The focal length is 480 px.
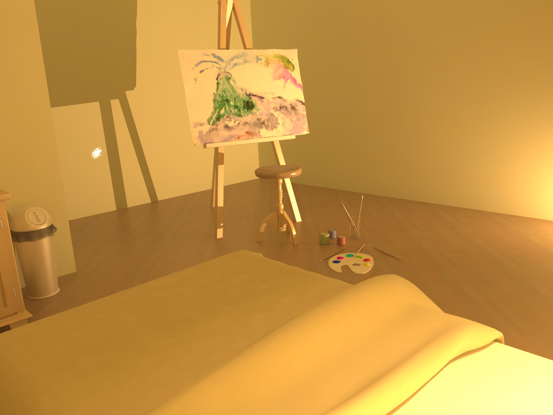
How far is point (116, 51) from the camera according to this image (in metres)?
4.62

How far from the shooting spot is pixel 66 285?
9.79ft

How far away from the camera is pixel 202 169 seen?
5.55 metres

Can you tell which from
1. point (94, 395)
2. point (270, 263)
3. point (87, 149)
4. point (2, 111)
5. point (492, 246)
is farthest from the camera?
point (87, 149)

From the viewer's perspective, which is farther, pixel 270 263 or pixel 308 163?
pixel 308 163

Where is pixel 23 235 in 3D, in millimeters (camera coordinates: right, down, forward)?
(-1415, 156, 2678)

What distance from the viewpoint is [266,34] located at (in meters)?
5.62

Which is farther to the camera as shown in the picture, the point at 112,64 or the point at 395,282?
the point at 112,64

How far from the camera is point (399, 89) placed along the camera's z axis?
4557mm

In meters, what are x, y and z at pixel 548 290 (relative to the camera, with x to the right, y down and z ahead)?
(1.48, 0.45, 2.61)

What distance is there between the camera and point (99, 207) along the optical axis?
473 cm

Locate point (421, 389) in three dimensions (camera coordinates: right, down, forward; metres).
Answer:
(0.37, 0.46, 1.21)

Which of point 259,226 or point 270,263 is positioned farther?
point 259,226

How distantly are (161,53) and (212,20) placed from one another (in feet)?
2.56

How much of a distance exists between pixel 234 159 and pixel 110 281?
122 inches

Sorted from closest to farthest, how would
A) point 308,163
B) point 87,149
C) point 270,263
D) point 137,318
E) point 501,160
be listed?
point 137,318 < point 270,263 < point 501,160 < point 87,149 < point 308,163

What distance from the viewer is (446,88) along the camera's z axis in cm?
423

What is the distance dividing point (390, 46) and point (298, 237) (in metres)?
2.14

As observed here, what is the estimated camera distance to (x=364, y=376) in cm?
120

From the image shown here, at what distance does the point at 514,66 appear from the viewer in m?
3.81

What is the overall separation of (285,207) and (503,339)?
130 inches

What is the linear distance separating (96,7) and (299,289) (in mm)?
3863

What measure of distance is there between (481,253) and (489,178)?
1172mm
